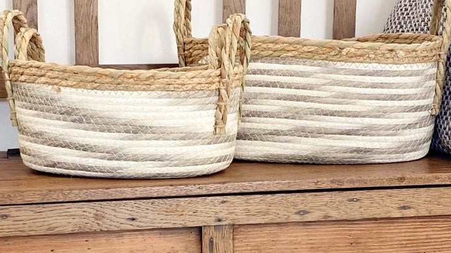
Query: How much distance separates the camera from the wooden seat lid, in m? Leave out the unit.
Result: 1.92
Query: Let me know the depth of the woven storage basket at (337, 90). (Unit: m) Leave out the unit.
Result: 2.02
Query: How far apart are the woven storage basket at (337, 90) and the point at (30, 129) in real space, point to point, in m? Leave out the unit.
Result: 0.44
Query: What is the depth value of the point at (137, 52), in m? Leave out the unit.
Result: 2.34
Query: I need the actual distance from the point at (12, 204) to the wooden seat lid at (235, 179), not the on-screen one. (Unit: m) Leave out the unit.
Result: 0.30
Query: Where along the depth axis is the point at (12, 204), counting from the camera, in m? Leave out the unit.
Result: 1.85
